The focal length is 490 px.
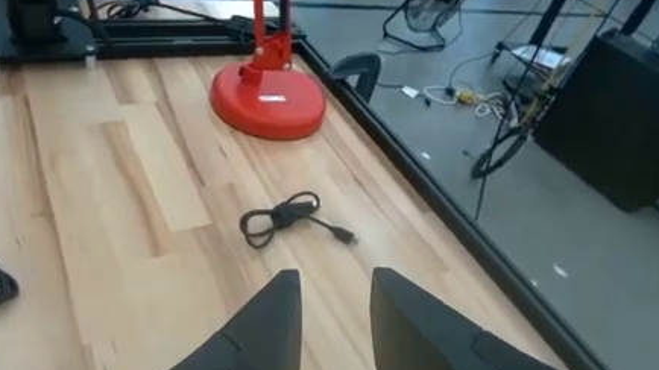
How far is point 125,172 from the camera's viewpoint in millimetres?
484

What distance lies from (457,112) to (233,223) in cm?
234.9

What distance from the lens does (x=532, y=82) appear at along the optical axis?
3.010 meters

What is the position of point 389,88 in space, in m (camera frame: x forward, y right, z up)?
(2.666, 0.311, 0.510)

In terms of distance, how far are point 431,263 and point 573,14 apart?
13.062 feet

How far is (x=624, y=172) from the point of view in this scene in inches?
90.61

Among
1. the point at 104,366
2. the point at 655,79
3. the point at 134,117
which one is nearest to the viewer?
the point at 104,366

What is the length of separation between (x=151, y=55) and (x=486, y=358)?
0.677m

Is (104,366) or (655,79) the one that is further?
(655,79)

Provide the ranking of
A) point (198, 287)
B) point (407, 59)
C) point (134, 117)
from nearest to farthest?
point (198, 287) < point (134, 117) < point (407, 59)

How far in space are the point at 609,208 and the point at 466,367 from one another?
258.7 centimetres

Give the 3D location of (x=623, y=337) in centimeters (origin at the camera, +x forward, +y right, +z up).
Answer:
(172.7, 100.3, -52.4)

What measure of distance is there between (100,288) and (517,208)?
6.584ft

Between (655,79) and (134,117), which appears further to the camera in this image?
(655,79)

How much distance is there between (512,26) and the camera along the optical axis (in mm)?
3881

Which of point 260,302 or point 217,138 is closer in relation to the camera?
point 260,302

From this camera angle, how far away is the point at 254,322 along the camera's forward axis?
0.074 metres

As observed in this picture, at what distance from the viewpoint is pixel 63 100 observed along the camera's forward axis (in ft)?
1.769

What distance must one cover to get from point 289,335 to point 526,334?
1.507ft

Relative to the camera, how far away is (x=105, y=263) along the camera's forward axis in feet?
1.309

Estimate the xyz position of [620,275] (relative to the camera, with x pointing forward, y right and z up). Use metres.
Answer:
(1.977, 1.129, -0.354)

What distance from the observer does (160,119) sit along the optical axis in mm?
564

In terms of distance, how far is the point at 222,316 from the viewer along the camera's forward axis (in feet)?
1.293
